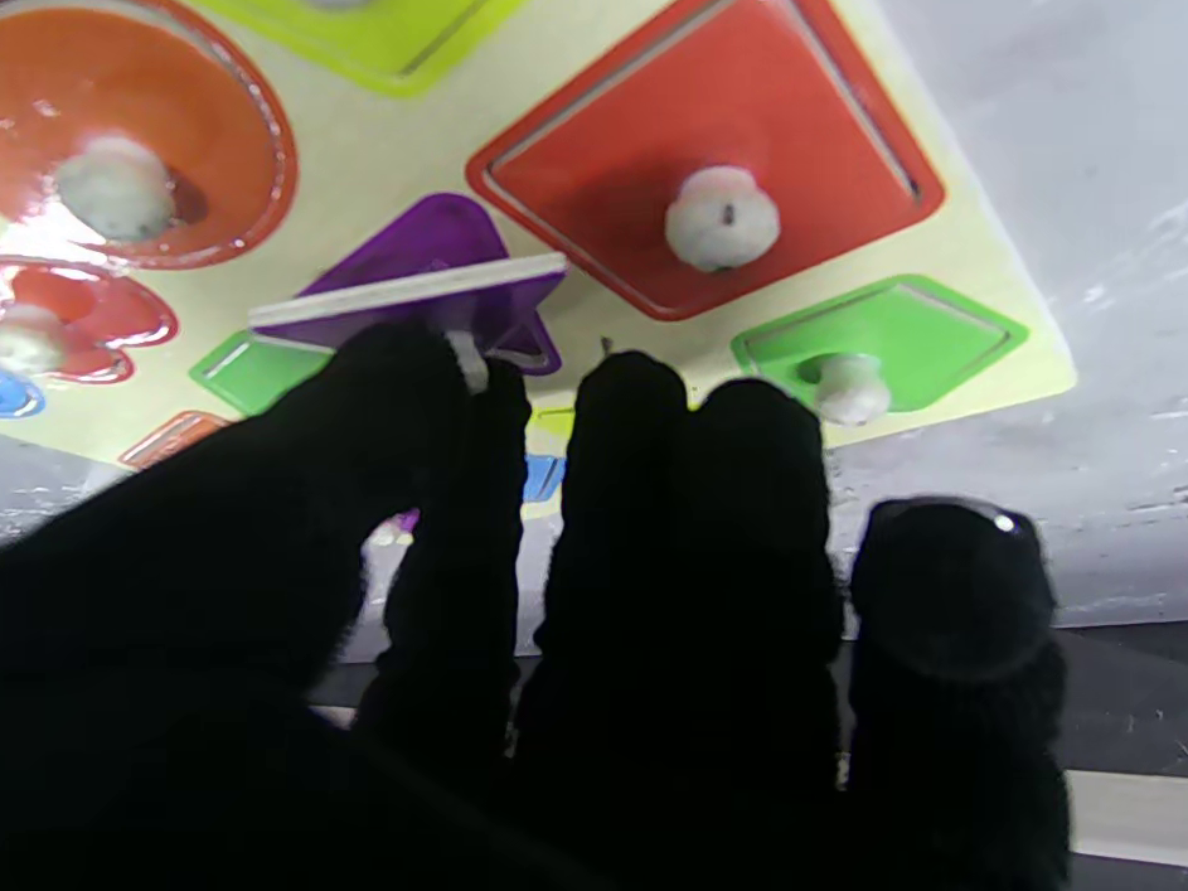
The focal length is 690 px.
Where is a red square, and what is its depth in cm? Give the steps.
Position in the image: (706, 173)
Edge pixels: (572, 258), (867, 65)
Span in pixels = sqrt((867 - 572)^2 + (258 - 65)^2) = 353 px
True span ≈ 4.6 cm
Depth = focal length * true span / span in pixels = 690 * 4.6 / 353 = 9.0 cm
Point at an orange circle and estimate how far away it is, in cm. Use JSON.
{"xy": [102, 124], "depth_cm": 9.2}
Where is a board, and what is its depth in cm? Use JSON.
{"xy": [378, 149], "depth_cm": 9.4}
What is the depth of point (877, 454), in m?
0.18
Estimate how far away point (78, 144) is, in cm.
9.6
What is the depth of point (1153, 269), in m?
0.11
